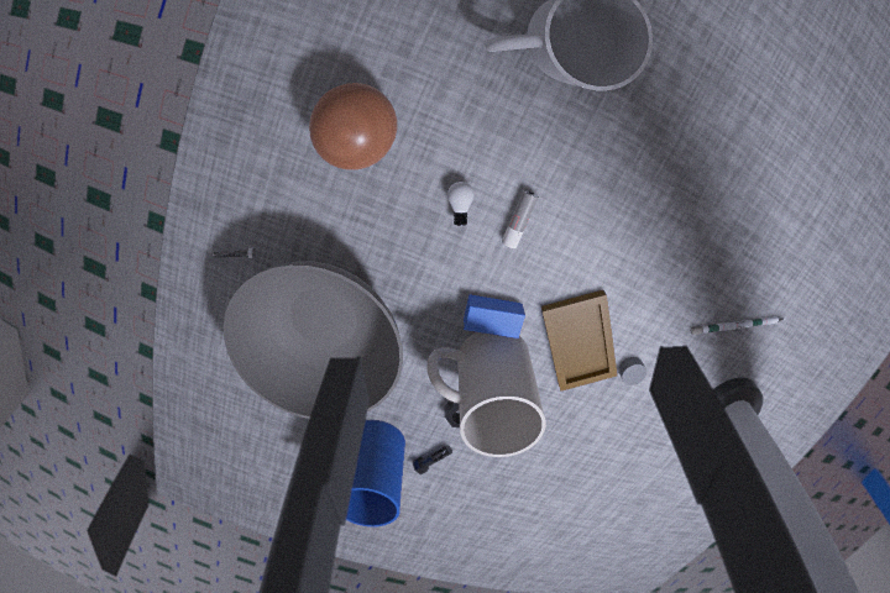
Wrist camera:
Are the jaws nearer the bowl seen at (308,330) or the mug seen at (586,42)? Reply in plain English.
Of the bowl seen at (308,330) and the mug seen at (586,42), the one the claw is nearest to is the mug.
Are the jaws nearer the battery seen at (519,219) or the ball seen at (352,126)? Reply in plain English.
Of the battery seen at (519,219) and the ball seen at (352,126), the one the claw is nearest to is the ball.
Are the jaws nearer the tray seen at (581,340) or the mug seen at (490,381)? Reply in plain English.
Of the tray seen at (581,340) and the mug seen at (490,381), the one the claw is nearest to is the mug.
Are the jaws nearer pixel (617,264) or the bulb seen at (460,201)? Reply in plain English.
Of pixel (617,264) and the bulb seen at (460,201), the one the claw is nearest to is the bulb seen at (460,201).
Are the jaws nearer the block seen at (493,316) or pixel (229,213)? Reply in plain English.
Of the block seen at (493,316) and pixel (229,213), the one the claw is nearest to is the block seen at (493,316).
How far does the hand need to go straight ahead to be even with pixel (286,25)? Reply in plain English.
In the pointing direction, the distance still to close between the jaws and pixel (286,25) is 30.4 cm.
